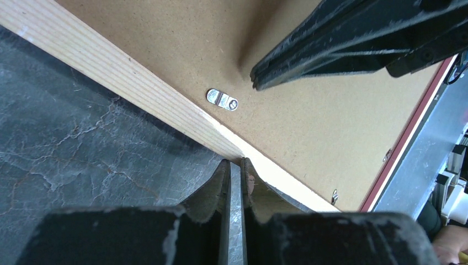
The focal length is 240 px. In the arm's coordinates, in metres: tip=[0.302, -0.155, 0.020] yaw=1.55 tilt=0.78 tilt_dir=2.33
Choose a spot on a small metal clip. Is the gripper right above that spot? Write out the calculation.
Small metal clip: pixel (221, 99)
Where the gripper would land: (229, 159)
Gap right in the image ~ -0.006 m
Gap up in the image ~ 0.040 m
Image right, in the arm's axes = (cos(yaw), sin(yaw)) = (cos(1.55), sin(1.55)) = (0.021, 1.000)
Image up, in the arm's axes = (-sin(yaw), cos(yaw)) = (-1.000, 0.021)
Move = gap right * image right + gap up * image up = -0.006 * (0.021, 1.000) + 0.040 * (-1.000, 0.021) = (-0.040, -0.005) m
Goal = tip + move = (0.302, -0.155) + (-0.040, -0.005) = (0.262, -0.160) m
Length of the move = sqrt((-0.040)**2 + (-0.005)**2) = 0.040 m
Lined up (within 0.02 m)? 0.040 >= 0.02, so no
